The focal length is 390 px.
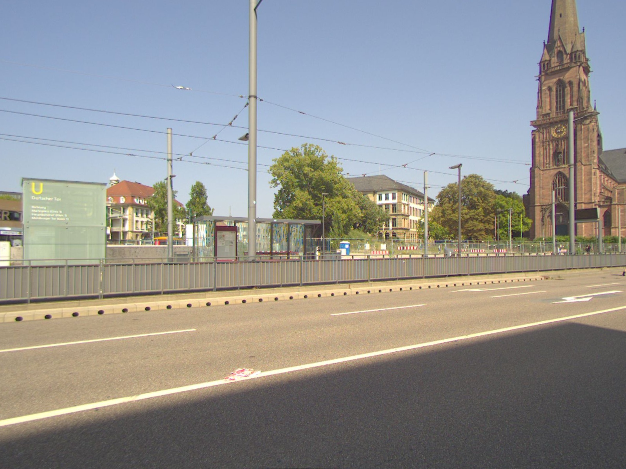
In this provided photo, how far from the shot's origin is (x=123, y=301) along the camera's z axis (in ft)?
30.2

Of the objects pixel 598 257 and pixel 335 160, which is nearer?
pixel 598 257

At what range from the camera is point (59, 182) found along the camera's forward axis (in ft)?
58.5

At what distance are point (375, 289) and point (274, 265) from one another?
3.66 meters

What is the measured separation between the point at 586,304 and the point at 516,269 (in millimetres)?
10532

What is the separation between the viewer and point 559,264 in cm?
2155

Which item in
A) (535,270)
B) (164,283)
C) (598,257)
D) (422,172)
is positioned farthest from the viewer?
(422,172)

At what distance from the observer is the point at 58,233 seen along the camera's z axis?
17.8 meters

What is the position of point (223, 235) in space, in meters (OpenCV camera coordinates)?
(-5.10, 0.04, 21.88)

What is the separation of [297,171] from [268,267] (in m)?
68.7

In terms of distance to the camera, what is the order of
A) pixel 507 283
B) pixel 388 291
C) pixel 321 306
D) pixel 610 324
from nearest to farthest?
pixel 610 324, pixel 321 306, pixel 388 291, pixel 507 283

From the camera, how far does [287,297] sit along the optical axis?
1094 cm

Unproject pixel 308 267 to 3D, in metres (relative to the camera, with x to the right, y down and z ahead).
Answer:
(-0.17, 1.02, 12.48)

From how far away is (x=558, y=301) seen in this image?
983 cm

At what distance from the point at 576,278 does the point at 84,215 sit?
22.8 metres

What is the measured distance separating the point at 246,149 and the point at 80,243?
11.8 metres

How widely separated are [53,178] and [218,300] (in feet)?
42.5

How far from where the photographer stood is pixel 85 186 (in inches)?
728

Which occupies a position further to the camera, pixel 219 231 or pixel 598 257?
pixel 598 257

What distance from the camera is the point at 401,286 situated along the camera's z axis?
45.5 feet

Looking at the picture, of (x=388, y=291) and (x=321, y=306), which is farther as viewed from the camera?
(x=388, y=291)

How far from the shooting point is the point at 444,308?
8849 millimetres

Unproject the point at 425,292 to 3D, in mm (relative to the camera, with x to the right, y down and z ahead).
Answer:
(3447, 1731, 12011)
